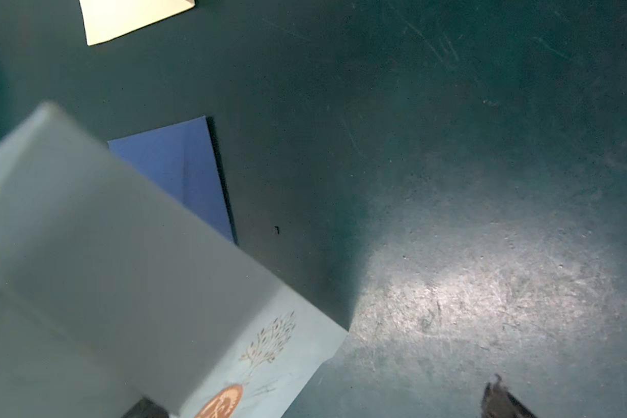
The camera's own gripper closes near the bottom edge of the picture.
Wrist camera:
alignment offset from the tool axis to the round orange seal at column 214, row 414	left: 39 millimeters; down: 29 millimeters
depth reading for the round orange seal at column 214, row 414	126 millimeters
